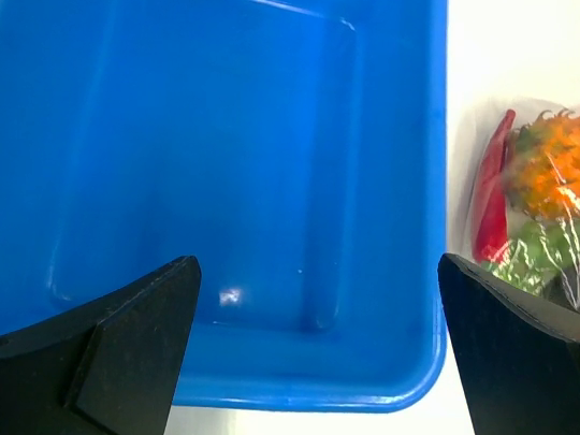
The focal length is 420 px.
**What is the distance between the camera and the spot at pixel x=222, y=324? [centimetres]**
Maybe 36 centimetres.

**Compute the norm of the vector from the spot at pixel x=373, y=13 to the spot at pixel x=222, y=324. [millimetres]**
approx 330 millimetres

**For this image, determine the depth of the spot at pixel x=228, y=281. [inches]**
The depth is 14 inches.

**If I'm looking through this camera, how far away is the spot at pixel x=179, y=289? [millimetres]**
Roughly 133 millimetres.

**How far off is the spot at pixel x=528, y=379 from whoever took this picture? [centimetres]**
8 centimetres, roughly.

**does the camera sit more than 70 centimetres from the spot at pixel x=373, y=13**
No.

